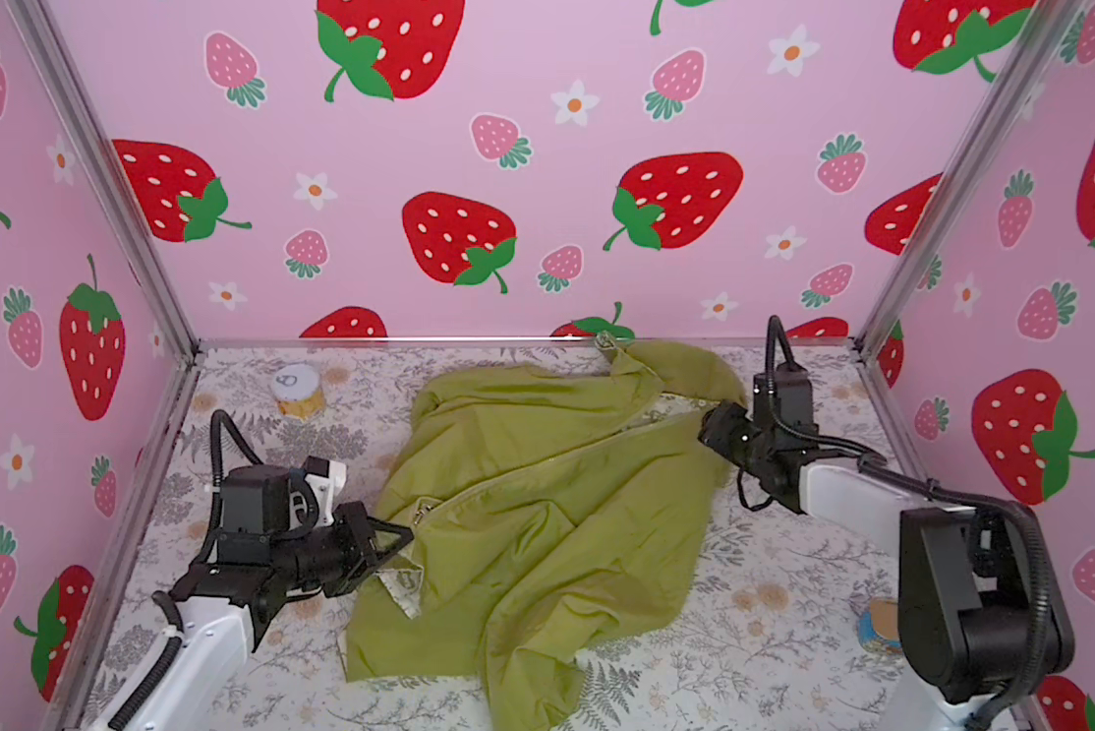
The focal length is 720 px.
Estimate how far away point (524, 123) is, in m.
0.982
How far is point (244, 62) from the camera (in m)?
0.910
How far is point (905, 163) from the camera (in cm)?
102.7
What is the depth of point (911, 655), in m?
0.539
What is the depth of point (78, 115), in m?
0.921
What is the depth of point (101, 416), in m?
1.019
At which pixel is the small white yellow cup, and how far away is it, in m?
(297, 392), 1.108 m
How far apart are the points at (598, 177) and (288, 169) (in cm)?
44.7
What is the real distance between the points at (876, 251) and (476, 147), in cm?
65.4
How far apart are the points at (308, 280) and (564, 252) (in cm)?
42.1
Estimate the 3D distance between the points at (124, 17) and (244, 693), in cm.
82.6
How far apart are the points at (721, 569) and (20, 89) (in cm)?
106.2
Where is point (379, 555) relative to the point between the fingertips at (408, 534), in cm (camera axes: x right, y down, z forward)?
-2.4, 1.2, -5.9
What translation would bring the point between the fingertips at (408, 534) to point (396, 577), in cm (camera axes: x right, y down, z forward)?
-2.5, 6.9, 8.9
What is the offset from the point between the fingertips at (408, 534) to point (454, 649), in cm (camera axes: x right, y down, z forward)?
5.1, 15.0, 5.2
